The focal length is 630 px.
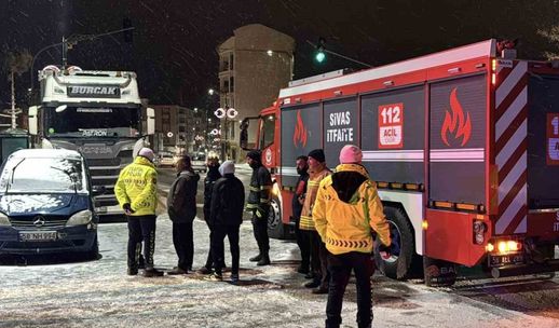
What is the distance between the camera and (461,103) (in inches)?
281

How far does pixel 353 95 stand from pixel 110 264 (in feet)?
14.8

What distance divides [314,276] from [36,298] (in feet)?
11.0

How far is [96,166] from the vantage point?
1513 cm

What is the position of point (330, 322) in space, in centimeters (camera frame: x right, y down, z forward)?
(44, 136, 540)

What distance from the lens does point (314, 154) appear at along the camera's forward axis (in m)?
7.46

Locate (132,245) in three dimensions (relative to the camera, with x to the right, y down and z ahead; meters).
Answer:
(-2.10, 1.16, 8.98)

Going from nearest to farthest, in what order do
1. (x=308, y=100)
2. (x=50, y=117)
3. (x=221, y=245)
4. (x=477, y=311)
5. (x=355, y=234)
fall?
1. (x=355, y=234)
2. (x=477, y=311)
3. (x=221, y=245)
4. (x=308, y=100)
5. (x=50, y=117)

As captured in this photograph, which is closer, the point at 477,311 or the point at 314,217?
the point at 314,217

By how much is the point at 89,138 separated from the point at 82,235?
19.6ft

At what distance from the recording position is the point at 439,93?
294 inches

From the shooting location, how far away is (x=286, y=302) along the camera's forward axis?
23.6ft

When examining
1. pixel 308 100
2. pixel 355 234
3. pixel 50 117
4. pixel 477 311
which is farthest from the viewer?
pixel 50 117

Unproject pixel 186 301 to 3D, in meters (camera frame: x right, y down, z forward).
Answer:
(-1.08, 1.59, 7.26)

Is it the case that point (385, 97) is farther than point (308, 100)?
No

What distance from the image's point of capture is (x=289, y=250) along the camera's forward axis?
36.3 ft

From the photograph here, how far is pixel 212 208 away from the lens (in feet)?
27.4

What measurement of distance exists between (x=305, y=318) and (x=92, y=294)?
2.82 metres

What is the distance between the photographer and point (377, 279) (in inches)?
333

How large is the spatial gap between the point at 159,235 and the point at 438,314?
7450 mm

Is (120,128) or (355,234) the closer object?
(355,234)

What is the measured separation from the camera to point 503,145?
6708 millimetres

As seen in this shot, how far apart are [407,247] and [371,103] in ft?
6.97
